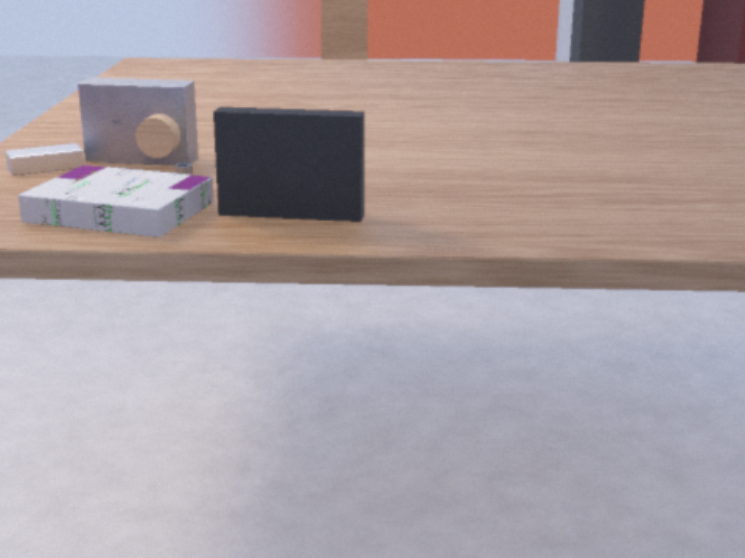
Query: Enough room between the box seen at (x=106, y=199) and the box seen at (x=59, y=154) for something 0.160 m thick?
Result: no
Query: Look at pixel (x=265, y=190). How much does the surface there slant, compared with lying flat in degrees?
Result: 90
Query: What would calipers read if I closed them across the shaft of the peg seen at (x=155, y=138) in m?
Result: 0.047
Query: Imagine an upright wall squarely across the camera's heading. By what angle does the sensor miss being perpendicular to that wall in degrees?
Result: 69
